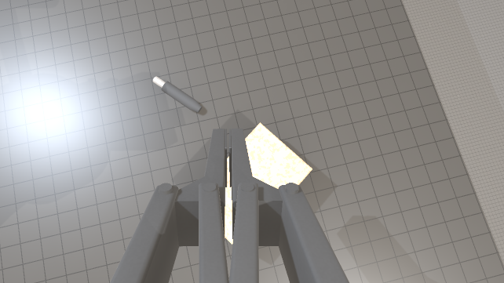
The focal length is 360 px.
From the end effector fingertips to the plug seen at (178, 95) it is 127mm.
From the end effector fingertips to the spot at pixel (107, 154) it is 150mm.
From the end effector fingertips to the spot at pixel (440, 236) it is 209mm.
